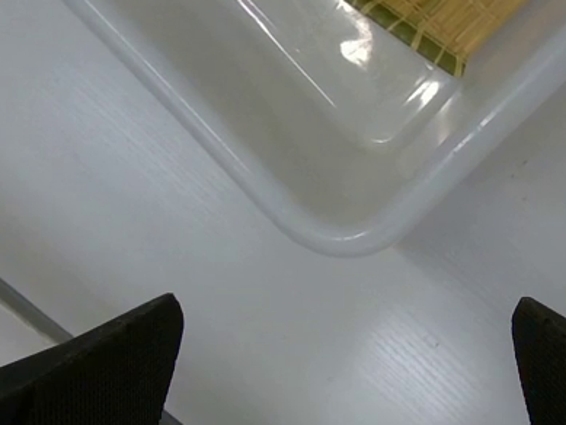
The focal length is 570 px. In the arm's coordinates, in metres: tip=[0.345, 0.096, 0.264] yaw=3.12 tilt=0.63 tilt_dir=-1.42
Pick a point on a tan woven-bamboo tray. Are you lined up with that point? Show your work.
Tan woven-bamboo tray: at (447, 6)
Where the gripper would land, going straight down: (388, 213)
Error right in the image ≈ 0.025 m
Error up in the image ≈ 0.103 m
Image right, in the arm's axes = (cos(yaw), sin(yaw)) = (cos(3.12), sin(3.12)) = (-1.000, 0.022)
Image up, in the arm's axes = (-sin(yaw), cos(yaw)) = (-0.022, -1.000)
Move = error right × image right + error up × image up = 0.025 × (-1.000, 0.022) + 0.103 × (-0.022, -1.000) = (-0.027, -0.102) m
Target = tip + move = (0.345, 0.096) + (-0.027, -0.102) = (0.318, -0.006) m
Distance to move = √((-0.027)² + (-0.102)²) = 0.106 m
Lined up (within 0.02 m)? 0.106 ≥ 0.02, so no
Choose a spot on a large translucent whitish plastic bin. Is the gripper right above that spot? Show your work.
Large translucent whitish plastic bin: at (344, 133)
Where the gripper would land, going straight down: (388, 213)
Error right in the image ≈ -0.042 m
Error up in the image ≈ 0.027 m
Image right, in the arm's axes = (cos(yaw), sin(yaw)) = (cos(3.12), sin(3.12)) = (-1.000, 0.022)
Image up, in the arm's axes = (-sin(yaw), cos(yaw)) = (-0.022, -1.000)
Move = error right × image right + error up × image up = -0.042 × (-1.000, 0.022) + 0.027 × (-0.022, -1.000) = (0.041, -0.028) m
Target = tip + move = (0.345, 0.096) + (0.041, -0.028) = (0.386, 0.068) m
Distance to move = √(0.041² + (-0.028)²) = 0.050 m
Lined up (within 0.02 m)? 0.050 ≥ 0.02, so no
